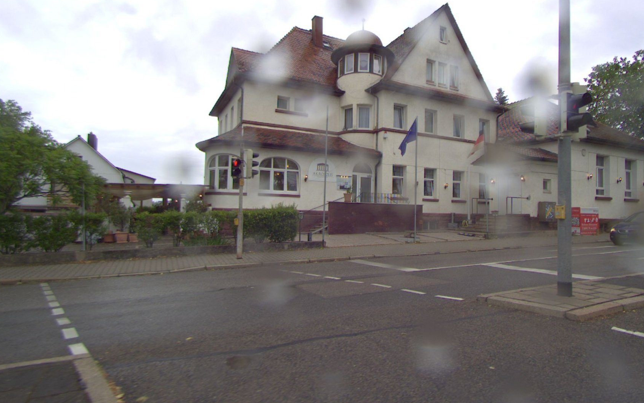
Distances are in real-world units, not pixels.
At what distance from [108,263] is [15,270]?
1.92 metres

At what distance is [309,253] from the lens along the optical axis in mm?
12055

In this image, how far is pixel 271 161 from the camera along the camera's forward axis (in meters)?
19.2

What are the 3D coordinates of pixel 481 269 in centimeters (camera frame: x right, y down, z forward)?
(372, 152, 860)

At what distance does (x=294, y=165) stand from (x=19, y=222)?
12.0 meters

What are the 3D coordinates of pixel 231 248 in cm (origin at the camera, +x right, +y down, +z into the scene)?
(-308, 153, 1293)

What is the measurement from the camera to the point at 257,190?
1877cm

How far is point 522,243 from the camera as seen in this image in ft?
51.2

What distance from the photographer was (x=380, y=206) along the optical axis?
63.3 ft

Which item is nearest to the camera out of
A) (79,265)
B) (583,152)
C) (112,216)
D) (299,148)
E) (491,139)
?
(79,265)

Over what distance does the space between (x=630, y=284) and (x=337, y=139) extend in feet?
55.3

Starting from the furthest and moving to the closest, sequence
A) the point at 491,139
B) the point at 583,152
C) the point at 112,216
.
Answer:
the point at 491,139, the point at 583,152, the point at 112,216

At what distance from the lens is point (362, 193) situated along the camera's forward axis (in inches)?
835

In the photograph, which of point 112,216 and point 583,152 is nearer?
point 112,216

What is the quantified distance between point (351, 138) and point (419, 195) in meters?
5.22

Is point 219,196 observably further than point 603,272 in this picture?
Yes

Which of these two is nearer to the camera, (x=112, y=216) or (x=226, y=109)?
(x=112, y=216)

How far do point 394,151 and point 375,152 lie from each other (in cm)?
122

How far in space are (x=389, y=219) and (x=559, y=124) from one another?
1444 centimetres

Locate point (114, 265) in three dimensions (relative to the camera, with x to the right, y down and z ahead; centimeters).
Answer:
(-549, 163, 1014)

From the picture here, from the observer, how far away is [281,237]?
551 inches

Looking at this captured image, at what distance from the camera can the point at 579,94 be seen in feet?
17.5

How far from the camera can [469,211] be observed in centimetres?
2145
